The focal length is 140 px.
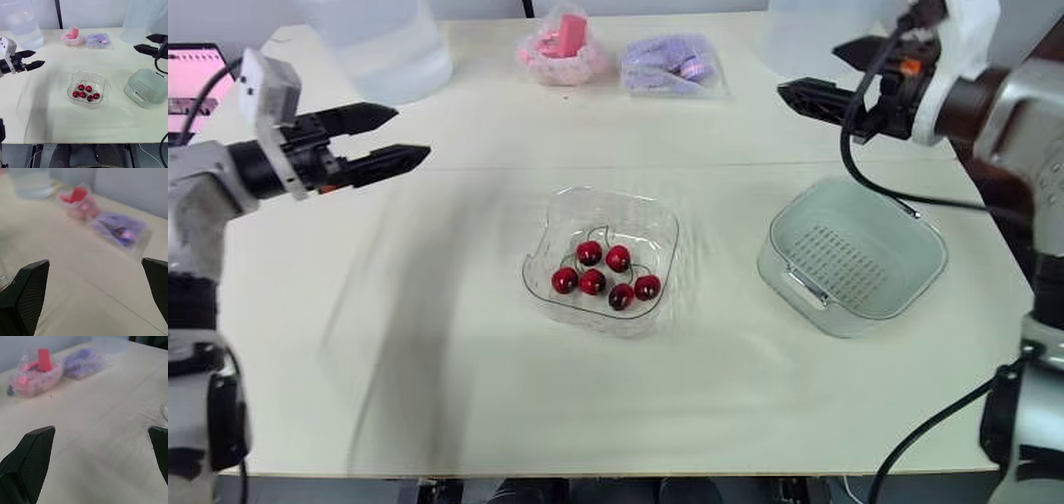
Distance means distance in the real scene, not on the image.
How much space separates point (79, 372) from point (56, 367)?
0.090 m

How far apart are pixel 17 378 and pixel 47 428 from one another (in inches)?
11.85

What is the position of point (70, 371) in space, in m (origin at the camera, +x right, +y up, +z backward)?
(-0.042, 0.153, -0.438)

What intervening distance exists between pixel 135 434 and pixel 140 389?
0.184m

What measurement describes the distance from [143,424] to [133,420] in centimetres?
2.3

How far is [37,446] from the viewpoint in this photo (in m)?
0.072

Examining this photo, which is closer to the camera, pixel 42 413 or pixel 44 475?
pixel 44 475

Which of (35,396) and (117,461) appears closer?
(117,461)

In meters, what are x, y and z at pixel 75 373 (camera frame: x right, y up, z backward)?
(-0.025, 0.143, -0.428)

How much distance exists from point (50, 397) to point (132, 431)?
0.231 meters

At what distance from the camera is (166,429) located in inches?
3.30

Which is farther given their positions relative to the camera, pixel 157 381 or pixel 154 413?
pixel 157 381

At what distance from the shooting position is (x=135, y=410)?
326 millimetres

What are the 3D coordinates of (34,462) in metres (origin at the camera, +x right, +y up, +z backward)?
(-0.024, -0.021, -0.068)

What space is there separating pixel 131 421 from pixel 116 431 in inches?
1.80

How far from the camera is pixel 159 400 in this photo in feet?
1.160

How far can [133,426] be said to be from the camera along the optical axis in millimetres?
289

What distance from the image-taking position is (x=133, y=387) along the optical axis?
1.329ft

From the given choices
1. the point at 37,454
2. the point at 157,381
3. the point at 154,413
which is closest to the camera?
the point at 37,454

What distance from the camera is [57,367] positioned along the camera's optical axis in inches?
14.25

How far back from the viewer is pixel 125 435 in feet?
0.899

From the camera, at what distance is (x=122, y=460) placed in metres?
0.236

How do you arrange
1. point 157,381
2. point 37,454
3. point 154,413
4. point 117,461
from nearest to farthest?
point 37,454 < point 117,461 < point 154,413 < point 157,381
